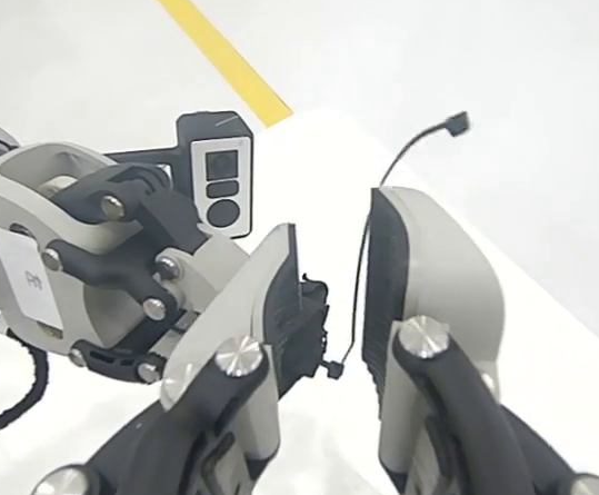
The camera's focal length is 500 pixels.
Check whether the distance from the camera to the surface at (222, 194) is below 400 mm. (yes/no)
yes

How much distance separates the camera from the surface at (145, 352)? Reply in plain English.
From the viewpoint of this photo, the surface at (145, 352) is 174 mm away.

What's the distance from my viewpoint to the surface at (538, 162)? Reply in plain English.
Looking through the camera, the surface at (538, 162) is about 1370 mm away.

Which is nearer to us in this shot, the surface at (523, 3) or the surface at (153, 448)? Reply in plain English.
Between the surface at (523, 3) and the surface at (153, 448), the one more in the foreground is the surface at (153, 448).

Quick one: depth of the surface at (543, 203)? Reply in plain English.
The surface at (543, 203) lies at roughly 1302 mm from the camera.

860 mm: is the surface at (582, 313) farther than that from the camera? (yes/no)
yes

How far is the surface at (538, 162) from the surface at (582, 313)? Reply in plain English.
Measured in 3D, the distance from the surface at (538, 162) to the surface at (582, 313) is 461 mm.

